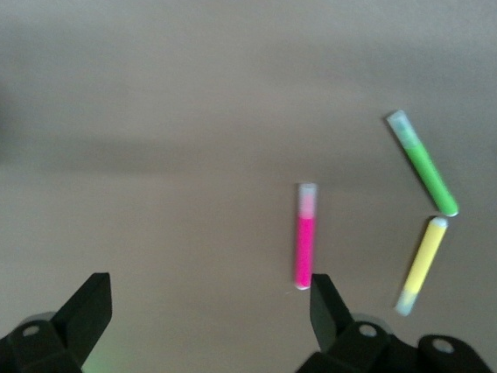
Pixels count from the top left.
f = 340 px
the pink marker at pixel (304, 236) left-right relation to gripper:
right
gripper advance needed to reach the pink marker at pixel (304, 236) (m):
0.198
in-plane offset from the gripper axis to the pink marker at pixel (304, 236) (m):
right by 0.088; down by 0.031
